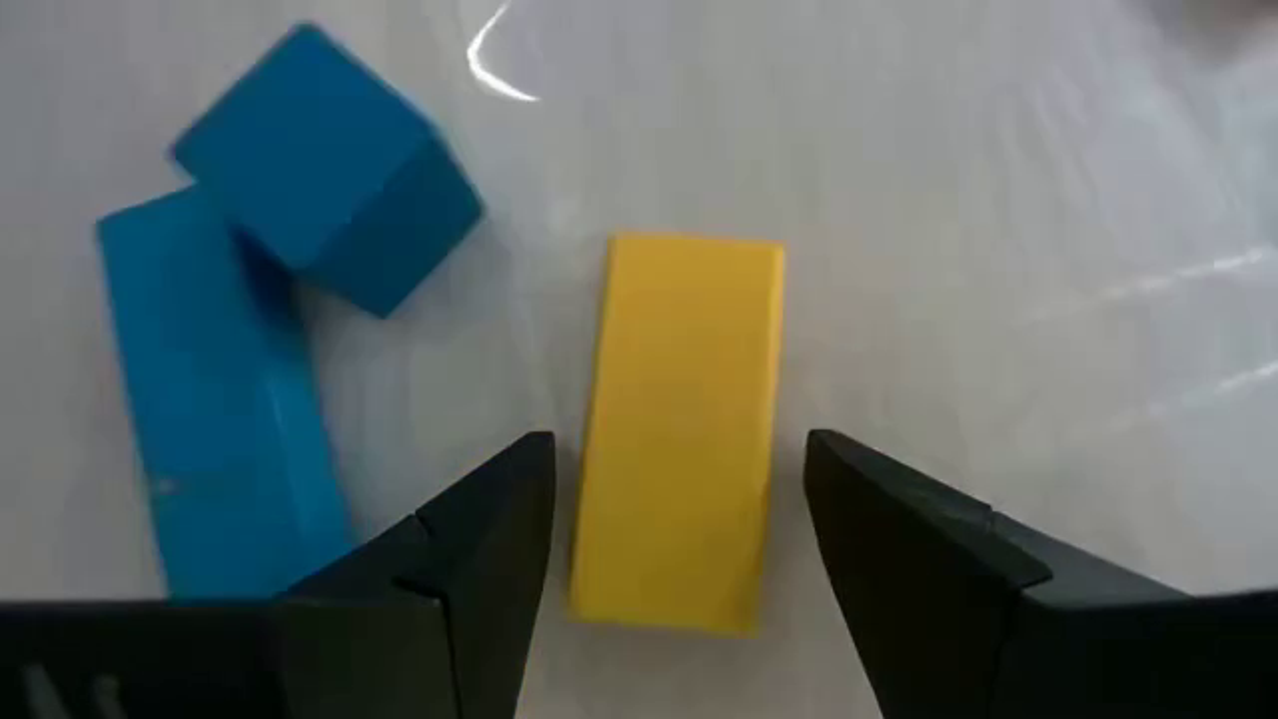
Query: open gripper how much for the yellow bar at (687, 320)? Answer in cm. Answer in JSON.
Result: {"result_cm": 2.9}
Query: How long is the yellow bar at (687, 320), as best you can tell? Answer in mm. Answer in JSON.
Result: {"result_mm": 62}
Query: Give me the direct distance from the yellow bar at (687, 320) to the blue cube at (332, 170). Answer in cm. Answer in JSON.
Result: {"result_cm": 5.7}
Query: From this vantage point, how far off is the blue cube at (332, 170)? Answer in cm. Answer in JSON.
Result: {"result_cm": 9.1}
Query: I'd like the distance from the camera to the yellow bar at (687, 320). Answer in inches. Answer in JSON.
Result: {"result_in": 4.2}
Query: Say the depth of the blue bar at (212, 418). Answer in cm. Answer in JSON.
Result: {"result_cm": 9.5}
